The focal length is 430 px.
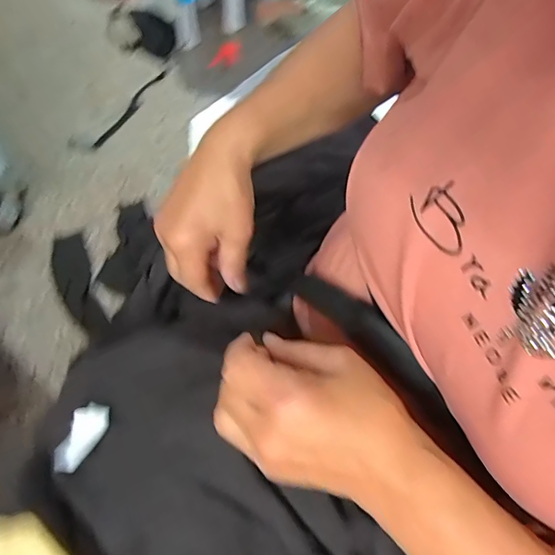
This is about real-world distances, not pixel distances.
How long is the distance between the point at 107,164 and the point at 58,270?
374 millimetres

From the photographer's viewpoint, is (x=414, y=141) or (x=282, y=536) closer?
(x=414, y=141)

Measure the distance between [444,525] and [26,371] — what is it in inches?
41.19

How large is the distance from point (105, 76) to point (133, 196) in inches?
20.57

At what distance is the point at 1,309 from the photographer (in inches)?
44.32

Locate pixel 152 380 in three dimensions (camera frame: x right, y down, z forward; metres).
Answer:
(-0.100, 0.083, 0.347)

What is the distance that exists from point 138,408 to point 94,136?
50.38 inches

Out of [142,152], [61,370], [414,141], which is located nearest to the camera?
[414,141]

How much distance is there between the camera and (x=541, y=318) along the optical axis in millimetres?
178

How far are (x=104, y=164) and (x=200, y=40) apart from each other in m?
0.645

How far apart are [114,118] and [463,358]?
1.480 m

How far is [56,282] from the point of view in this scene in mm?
1116

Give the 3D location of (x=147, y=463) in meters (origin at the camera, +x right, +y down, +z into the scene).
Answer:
(-0.093, 0.133, 0.309)

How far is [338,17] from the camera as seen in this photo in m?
0.335

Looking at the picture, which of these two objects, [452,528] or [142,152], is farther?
[142,152]

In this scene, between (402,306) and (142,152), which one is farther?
(142,152)

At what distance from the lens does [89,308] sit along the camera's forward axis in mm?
1098

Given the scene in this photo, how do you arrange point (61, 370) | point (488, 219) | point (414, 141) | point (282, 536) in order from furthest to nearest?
1. point (61, 370)
2. point (282, 536)
3. point (414, 141)
4. point (488, 219)

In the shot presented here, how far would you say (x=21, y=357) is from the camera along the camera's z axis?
1017mm

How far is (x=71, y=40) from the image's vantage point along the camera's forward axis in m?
1.436

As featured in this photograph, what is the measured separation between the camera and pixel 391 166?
23.0 cm

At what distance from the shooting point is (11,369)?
3.443 feet

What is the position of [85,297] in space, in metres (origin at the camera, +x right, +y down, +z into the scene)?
(-0.500, 0.052, 1.123)
